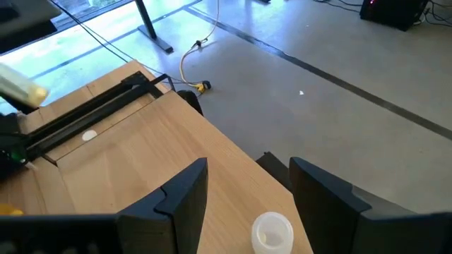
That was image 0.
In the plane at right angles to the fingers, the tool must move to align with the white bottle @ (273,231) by 2.3 centimeters to the right and 8.3 centimeters down.
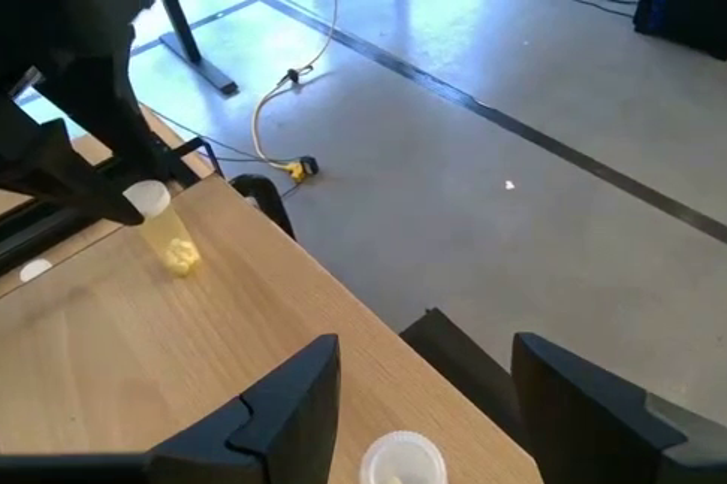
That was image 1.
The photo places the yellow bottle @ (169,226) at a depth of 28.8 centimeters.
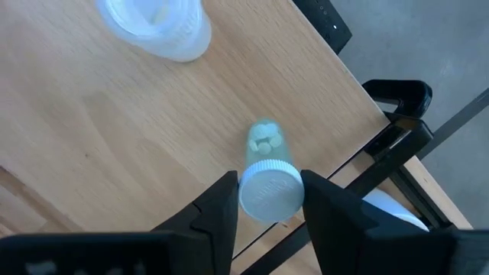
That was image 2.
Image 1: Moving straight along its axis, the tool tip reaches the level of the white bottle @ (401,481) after 4.2 centimeters.
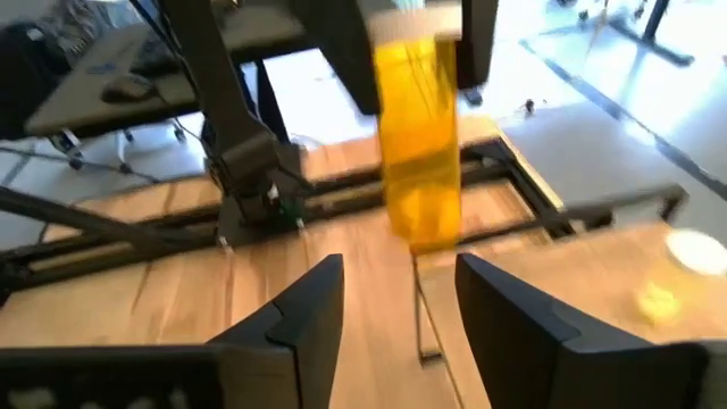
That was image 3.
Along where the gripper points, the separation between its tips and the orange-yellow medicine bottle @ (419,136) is 4.0 centimeters.
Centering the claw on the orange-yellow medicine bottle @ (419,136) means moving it 0.7 centimeters to the right and 3.1 centimeters up.
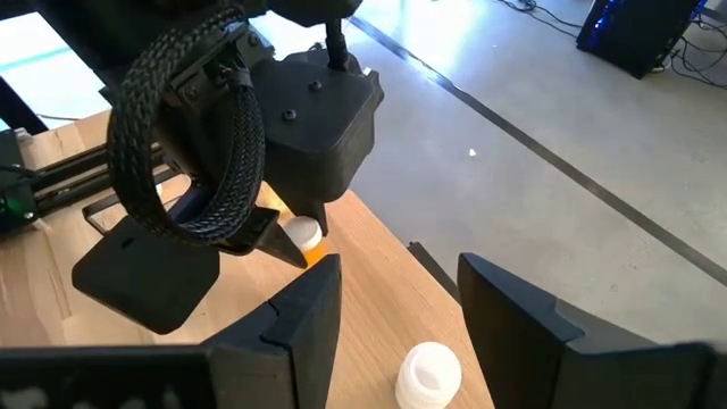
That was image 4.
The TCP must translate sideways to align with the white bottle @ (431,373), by 2.6 centimeters to the right.
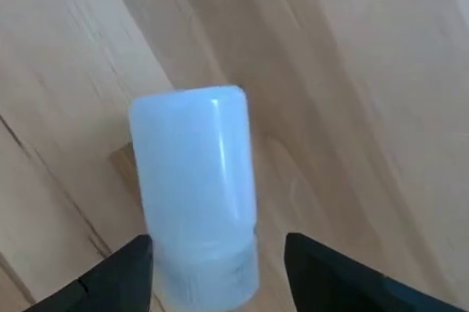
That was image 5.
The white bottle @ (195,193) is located 2.5 centimeters from the end effector's fingertips.
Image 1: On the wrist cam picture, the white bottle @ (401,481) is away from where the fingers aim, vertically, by 7.9 centimeters down.
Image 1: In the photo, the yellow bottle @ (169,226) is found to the left of the gripper.
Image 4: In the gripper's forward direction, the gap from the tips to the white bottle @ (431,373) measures 7.4 centimeters.
